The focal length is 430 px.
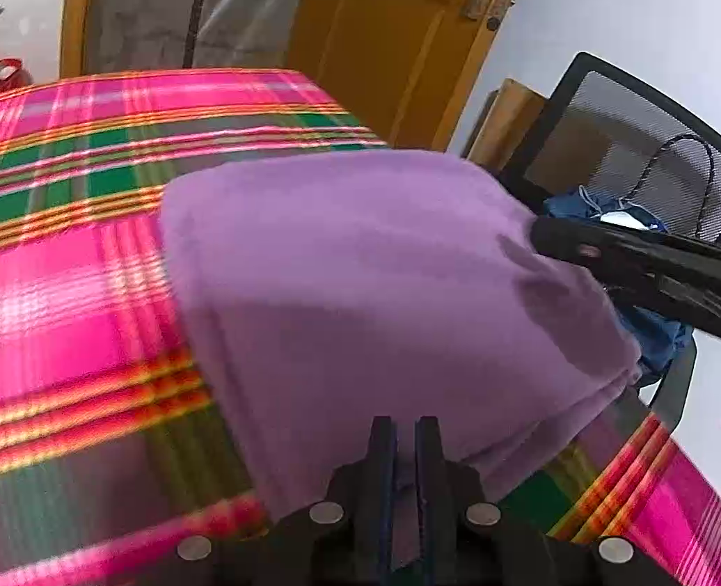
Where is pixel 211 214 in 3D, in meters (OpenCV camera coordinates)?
(-0.065, -0.034, 0.176)

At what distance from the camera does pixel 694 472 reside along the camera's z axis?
17.9cm

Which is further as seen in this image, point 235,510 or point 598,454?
point 598,454

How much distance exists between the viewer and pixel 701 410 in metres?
0.65

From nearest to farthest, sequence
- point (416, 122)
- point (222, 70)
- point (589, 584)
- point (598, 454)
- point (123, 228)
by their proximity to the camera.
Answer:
point (589, 584) → point (598, 454) → point (123, 228) → point (222, 70) → point (416, 122)

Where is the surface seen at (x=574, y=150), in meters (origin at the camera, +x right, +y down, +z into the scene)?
(0.382, -0.267, 0.677)

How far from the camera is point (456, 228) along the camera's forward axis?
0.20 m

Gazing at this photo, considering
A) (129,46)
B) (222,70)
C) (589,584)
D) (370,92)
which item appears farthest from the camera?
(129,46)

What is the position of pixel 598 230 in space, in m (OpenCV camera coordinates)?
(0.096, -0.027, 0.154)

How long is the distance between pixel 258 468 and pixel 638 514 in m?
0.18

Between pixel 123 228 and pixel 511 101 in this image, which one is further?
pixel 511 101

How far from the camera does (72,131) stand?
0.918 feet

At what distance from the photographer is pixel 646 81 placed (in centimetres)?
62.9

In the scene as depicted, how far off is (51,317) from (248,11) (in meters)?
1.59

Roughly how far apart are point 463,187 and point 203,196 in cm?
13.8

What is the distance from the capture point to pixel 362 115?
3.355ft

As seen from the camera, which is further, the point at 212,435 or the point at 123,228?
the point at 123,228

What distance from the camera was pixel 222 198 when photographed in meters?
0.18

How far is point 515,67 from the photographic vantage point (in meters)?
0.90

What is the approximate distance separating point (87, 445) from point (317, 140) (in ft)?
0.97

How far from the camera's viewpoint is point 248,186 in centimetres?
18.4

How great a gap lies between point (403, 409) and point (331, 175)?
0.12 meters

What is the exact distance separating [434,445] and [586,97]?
0.77 m
